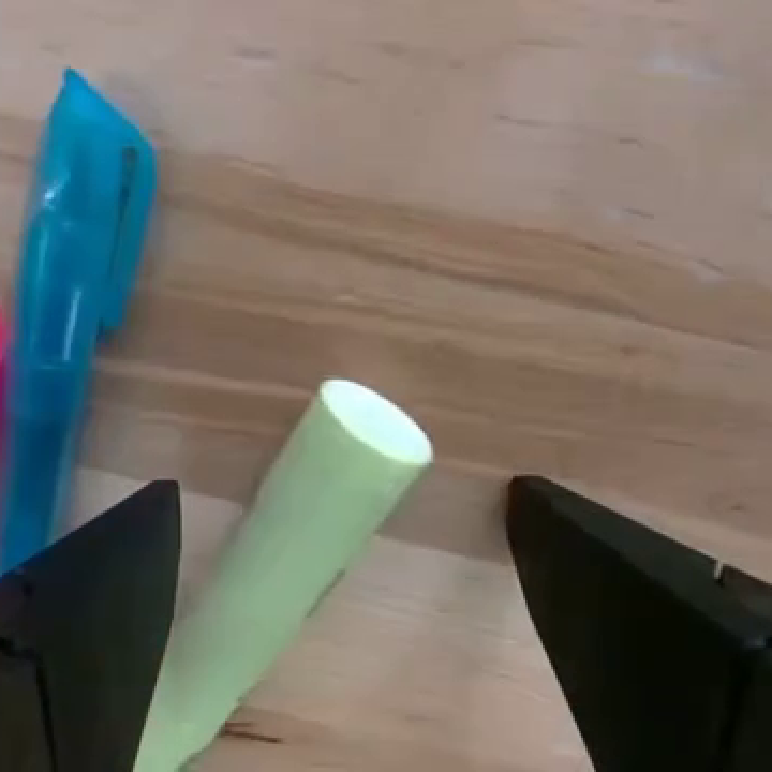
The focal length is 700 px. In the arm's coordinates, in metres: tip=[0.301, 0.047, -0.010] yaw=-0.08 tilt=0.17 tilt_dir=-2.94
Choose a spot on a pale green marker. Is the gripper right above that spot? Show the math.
Pale green marker: pixel (354, 457)
Where the gripper would land: (354, 505)
Offset right in the image ≈ 0.000 m
Offset up in the image ≈ 0.011 m
Image right, in the arm's axes = (cos(yaw), sin(yaw)) = (cos(-0.08), sin(-0.08)) = (0.997, -0.080)
Image up, in the arm's axes = (-sin(yaw), cos(yaw)) = (0.080, 0.997)
Move = offset right * image right + offset up * image up = 0.000 * (0.997, -0.080) + 0.011 * (0.080, 0.997) = (0.001, 0.011) m
Target = tip + move = (0.301, 0.047) + (0.001, 0.011) = (0.302, 0.058) m
Length of the move = sqrt(0.001^2 + 0.011^2) = 0.011 m
Lined up (within 0.02 m)? 0.011 < 0.02, so yes
